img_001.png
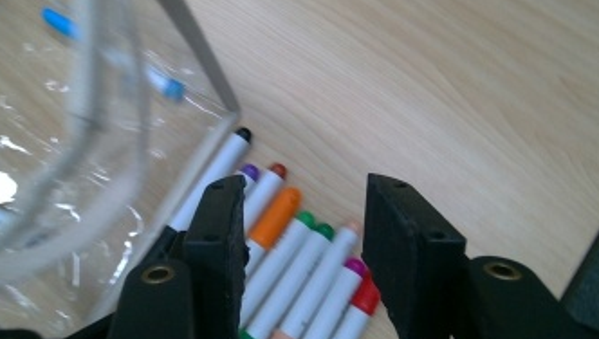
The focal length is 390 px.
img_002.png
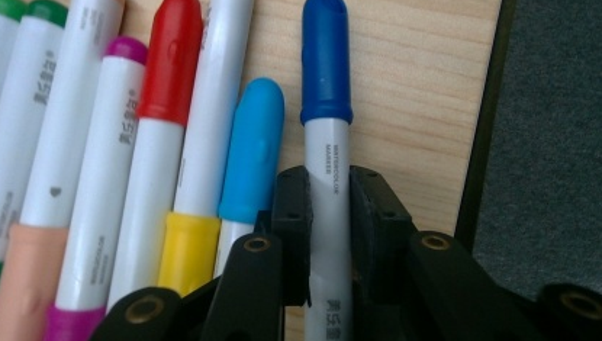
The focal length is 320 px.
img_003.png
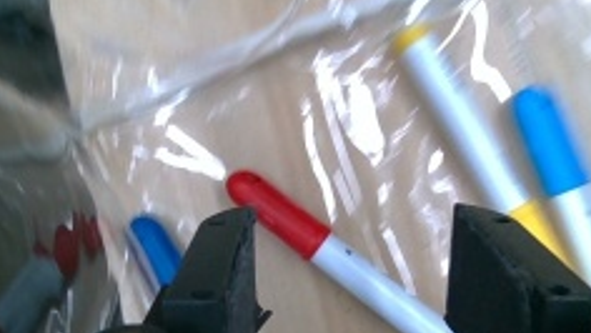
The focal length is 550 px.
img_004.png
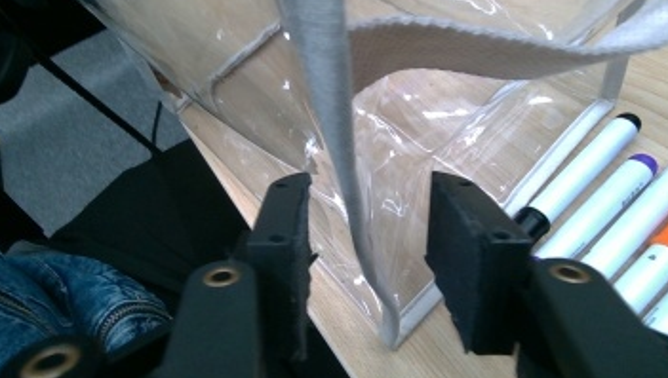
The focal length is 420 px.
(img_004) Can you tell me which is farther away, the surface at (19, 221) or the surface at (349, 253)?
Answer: The surface at (19, 221).
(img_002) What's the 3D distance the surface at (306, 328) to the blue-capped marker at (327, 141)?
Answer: Around 5 centimeters.
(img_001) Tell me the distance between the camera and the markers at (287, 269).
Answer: Around 26 centimeters.
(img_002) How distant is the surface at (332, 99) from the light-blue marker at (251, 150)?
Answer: Around 3 centimeters.
